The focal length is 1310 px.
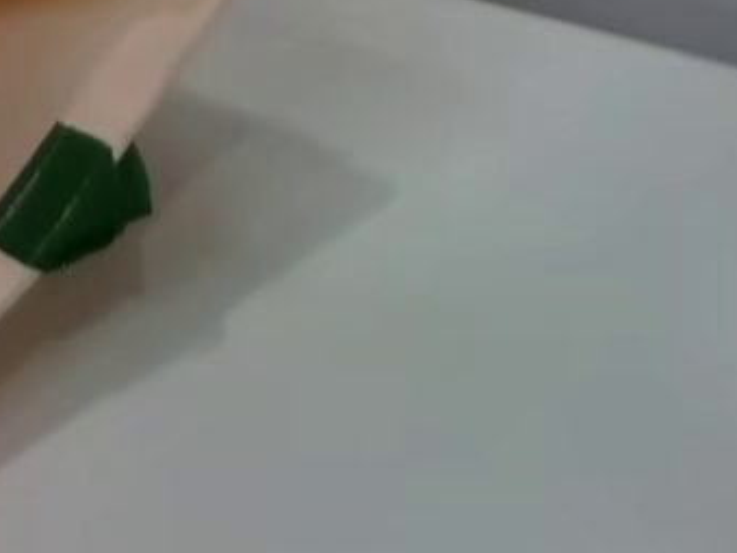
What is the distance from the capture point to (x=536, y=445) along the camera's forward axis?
31.2 centimetres

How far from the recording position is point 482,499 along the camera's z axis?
302 mm

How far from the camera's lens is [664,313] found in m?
0.338

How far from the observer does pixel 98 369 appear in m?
0.357

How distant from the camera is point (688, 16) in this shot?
0.438m

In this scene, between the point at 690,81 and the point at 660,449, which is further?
the point at 690,81

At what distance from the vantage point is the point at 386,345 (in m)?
0.345

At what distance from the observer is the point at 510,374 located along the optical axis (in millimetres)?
331

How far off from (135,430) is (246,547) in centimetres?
5.2

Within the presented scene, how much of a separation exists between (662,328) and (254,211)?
0.130 metres

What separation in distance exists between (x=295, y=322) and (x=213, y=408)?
36 millimetres

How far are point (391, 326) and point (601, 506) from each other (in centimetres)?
8.1

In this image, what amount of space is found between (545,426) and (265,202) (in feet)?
0.419

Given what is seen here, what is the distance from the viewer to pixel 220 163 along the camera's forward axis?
0.422 metres

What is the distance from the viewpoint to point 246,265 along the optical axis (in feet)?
1.247

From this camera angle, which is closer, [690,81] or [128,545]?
[128,545]

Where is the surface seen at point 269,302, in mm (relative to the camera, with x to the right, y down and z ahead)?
(-28, 7, 367)

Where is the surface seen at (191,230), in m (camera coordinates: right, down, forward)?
(-0.054, -0.014, 0.397)

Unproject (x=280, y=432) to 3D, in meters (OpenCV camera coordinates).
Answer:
(-0.022, 0.039, 0.328)

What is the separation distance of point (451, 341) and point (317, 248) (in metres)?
0.058

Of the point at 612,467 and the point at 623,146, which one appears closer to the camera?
the point at 612,467
